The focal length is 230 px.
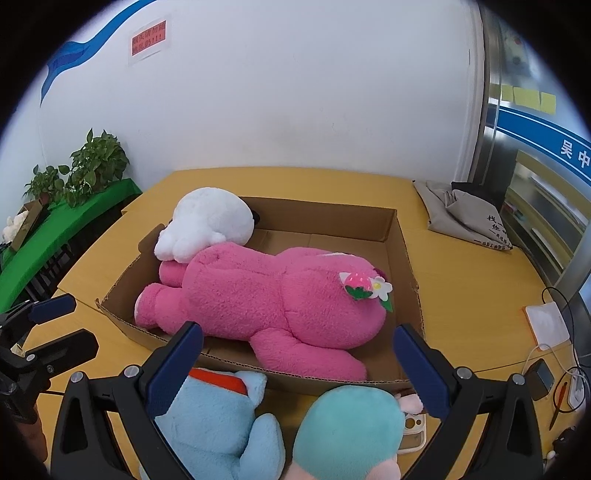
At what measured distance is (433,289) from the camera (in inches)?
15.21

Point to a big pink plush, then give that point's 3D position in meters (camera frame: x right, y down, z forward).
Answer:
(281,295), at (-0.017, 0.047, 0.261)

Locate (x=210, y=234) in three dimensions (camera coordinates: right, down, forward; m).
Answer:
(-0.137, -0.034, 0.348)

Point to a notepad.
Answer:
(547,325)

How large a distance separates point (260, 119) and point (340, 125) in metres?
0.315

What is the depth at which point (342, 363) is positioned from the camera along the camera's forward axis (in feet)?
0.766

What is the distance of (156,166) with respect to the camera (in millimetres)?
960

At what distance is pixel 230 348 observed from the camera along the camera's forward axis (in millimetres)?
296

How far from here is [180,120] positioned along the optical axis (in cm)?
79.9

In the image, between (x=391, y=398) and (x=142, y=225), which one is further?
(x=142, y=225)

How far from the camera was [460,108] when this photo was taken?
0.588m

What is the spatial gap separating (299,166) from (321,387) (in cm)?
85.5

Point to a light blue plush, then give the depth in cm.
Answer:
[214, 421], 15.1 cm

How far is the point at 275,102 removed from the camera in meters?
0.731

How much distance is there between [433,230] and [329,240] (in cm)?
31.0

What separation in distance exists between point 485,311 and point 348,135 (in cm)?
75.6

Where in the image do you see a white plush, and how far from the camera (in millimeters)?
[211, 222], 359 millimeters

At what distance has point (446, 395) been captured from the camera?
54mm

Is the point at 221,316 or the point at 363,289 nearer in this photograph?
the point at 363,289

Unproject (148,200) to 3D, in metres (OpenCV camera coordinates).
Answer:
(-0.563, -0.209, 0.717)

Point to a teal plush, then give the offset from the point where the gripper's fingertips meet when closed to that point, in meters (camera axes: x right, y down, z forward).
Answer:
(347,428), offset (0.040, 0.102, 0.010)

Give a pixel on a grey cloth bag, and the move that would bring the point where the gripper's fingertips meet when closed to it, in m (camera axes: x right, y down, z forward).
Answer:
(465, 214), offset (0.489, -0.155, 0.386)

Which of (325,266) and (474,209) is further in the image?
(474,209)
